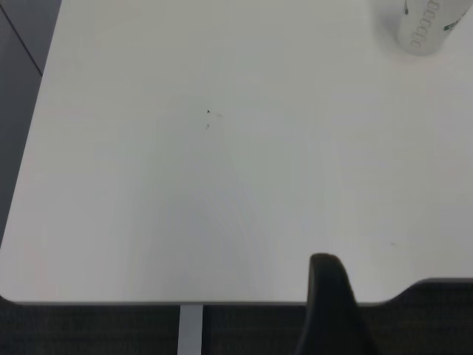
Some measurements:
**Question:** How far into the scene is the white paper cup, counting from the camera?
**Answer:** around 21.6in

